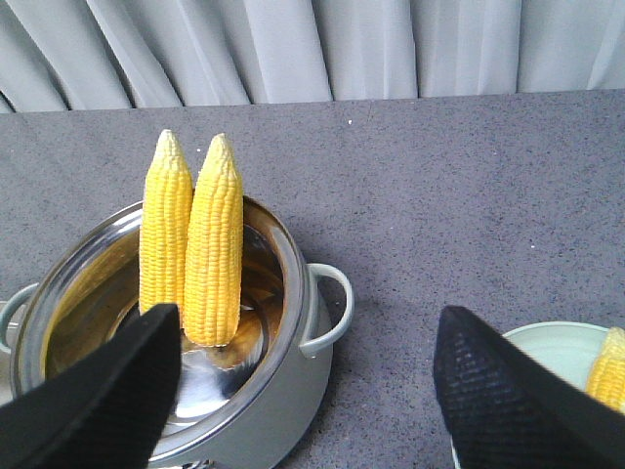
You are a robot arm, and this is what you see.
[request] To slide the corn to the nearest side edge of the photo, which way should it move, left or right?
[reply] left
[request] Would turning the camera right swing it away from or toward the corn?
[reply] away from
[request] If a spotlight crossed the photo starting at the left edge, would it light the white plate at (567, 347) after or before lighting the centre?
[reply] after
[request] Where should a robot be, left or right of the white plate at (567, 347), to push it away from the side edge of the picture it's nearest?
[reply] right
